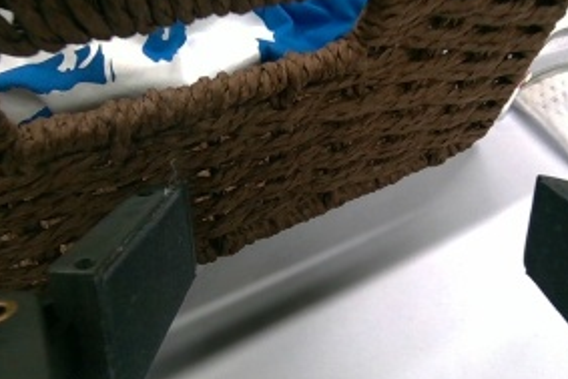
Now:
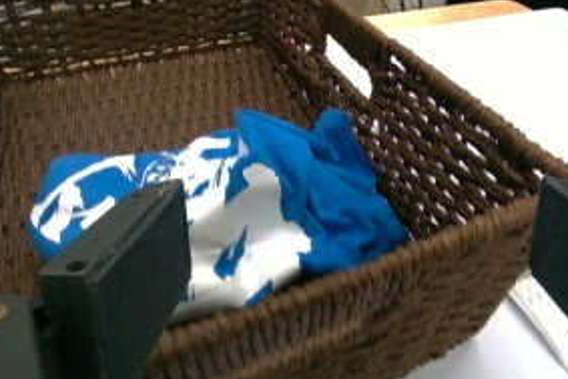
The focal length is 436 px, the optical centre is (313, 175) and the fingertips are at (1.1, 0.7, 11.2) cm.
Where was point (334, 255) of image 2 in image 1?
[302, 46]
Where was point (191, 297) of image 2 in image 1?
[113, 80]
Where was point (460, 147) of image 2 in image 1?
out of view
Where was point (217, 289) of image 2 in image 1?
[150, 73]
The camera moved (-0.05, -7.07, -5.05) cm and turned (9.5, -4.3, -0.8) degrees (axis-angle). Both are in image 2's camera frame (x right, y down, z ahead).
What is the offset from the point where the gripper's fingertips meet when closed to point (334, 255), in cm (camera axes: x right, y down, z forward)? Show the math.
Same point in image 1: (302, 46)
Lens distortion: small
With the camera's turn undone = (302, 46) rotated by (-9.5, 4.3, 0.8) degrees = (336, 122)
Parallax in y = 122 - 255 = -133 px
Pixels from centre = 122 - 175 = -53 px
Depth = (focal length × move down - pixels from centre × move ahead) / parallax = (436 × (-7.07) - (-53) × (-5.05)) / (-133) = (-3082.52 - 267.65) / (-133) = -3350.17 / (-133) = 25.2 cm
Right of the camera = (x - centre x) × depth / focal length = (334 - 313) × 25.2 / 436 = 1.2 cm
Down from the camera = (y - centre y) × depth / focal length = (255 - 175) × 25.2 / 436 = 4.6 cm
Offset = (right, down, depth) - fingertips = (1.2, 4.6, 25.2) - (1.1, 0.7, 11.2) = (0.1, 3.9, 14.0) cm
Is that point where the fingertips would close? no
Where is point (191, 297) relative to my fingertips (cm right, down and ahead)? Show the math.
Same point in image 1: (113, 80)
Lens distortion: small
With the camera's turn undone = (113, 80) rotated by (-9.5, 4.3, 0.8) degrees = (156, 153)
Parallax in y = 153 - 297 = -144 px
Pixels from centre = 153 - 175 = -22 px
Depth = (focal length × move down - pixels from centre × move ahead) / parallax = (436 × (-7.07) - (-22) × (-5.05)) / (-144) = (-3082.52 - 111.1) / (-144) = -3193.62 / (-144) = 22.2 cm
Right of the camera = (x - centre x) × depth / focal length = (191 - 313) × 22.2 / 436 = -6.2 cm
Down from the camera = (y - centre y) × depth / focal length = (297 - 175) × 22.2 / 436 = 6.2 cm
Offset = (right, down, depth) - fingertips = (-6.2, 6.2, 22.2) - (1.1, 0.7, 11.2) = (-7.3, 5.5, 11.0) cm
Is that point where the fingertips would close? no
